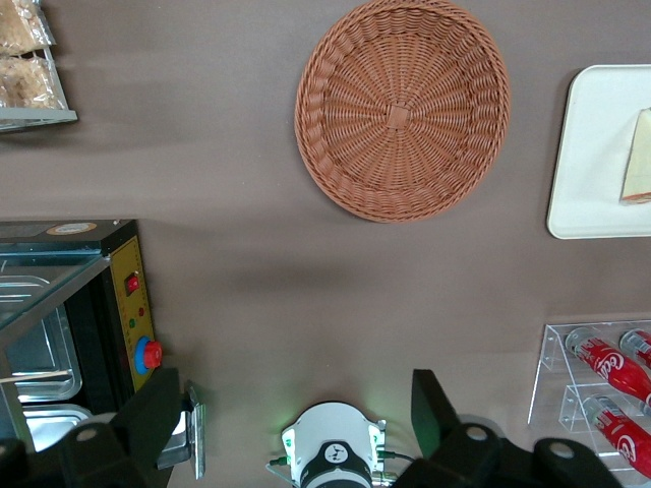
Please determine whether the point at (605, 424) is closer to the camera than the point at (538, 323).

yes

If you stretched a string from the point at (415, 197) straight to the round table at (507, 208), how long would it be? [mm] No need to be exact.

I can't spot any round table.

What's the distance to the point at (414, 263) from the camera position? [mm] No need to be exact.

The point at (414, 263) appears at a camera distance of 663 mm.

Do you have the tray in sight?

yes

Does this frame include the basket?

yes

